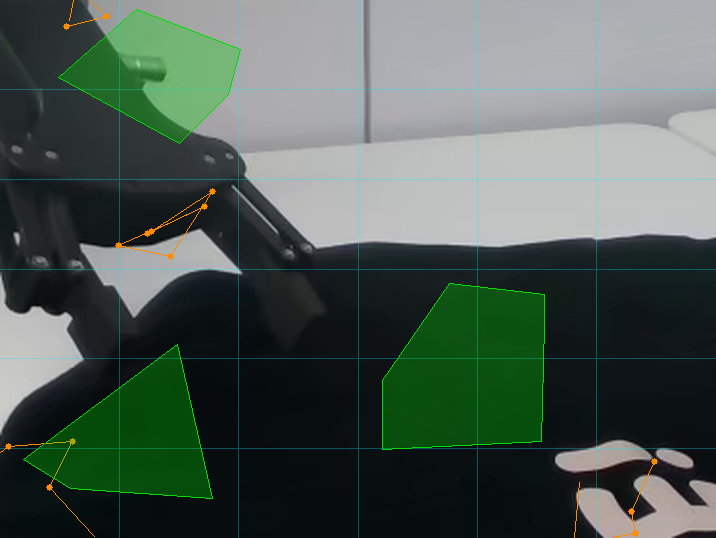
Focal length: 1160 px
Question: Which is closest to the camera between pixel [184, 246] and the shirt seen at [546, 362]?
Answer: The shirt seen at [546, 362], it seems.

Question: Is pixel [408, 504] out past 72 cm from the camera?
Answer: No.

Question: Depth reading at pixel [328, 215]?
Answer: Pixel [328, 215] sits about 64.0 cm away.

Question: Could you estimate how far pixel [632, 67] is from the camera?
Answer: 81.3 cm.

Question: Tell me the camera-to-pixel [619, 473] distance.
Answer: Depth: 39.8 cm.

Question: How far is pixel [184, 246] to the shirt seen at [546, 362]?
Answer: Around 21.8 cm, point to point.

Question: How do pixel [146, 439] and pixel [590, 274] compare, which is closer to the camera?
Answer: pixel [146, 439]

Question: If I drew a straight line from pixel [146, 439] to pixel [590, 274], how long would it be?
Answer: Around 23.6 cm.

